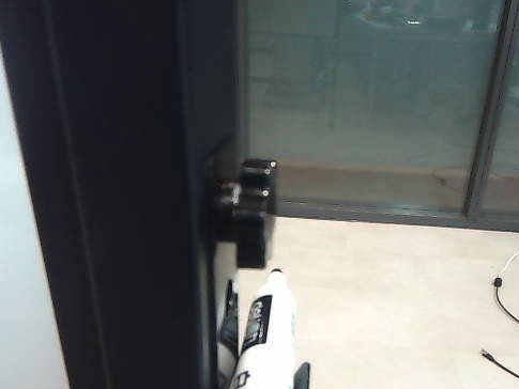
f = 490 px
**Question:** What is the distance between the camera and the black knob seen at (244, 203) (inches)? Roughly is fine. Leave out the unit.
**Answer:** 4

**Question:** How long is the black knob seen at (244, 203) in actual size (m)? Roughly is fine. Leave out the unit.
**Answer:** 0.02

